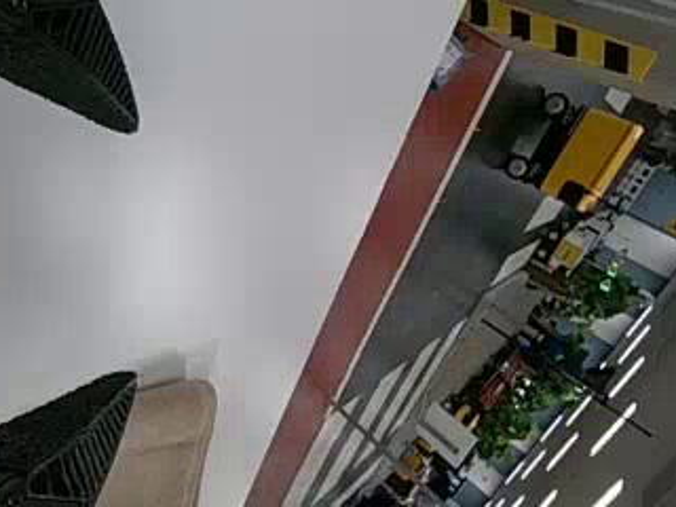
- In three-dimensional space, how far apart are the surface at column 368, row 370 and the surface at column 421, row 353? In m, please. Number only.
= 1.33
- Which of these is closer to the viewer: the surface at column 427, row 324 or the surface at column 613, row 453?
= surface at column 427, row 324
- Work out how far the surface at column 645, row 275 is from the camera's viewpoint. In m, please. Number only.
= 8.85
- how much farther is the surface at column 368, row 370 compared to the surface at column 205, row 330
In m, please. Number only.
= 3.48
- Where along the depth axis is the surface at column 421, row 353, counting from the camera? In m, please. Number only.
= 5.07
